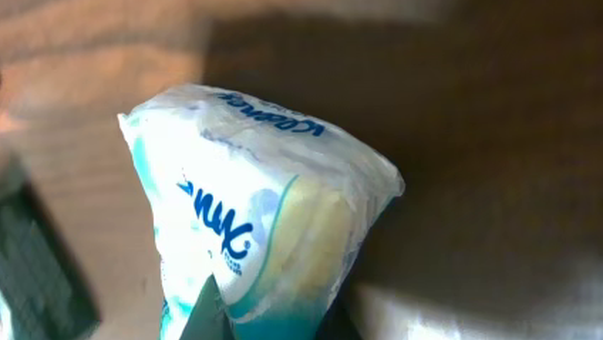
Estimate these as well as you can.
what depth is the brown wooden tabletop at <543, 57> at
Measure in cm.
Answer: 7.1
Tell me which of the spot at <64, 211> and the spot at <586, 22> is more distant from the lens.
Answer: spot at <64, 211>
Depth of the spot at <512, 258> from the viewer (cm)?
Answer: 8.4
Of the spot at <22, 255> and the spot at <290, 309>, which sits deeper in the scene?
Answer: spot at <22, 255>
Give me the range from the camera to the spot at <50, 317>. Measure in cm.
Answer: 15.3
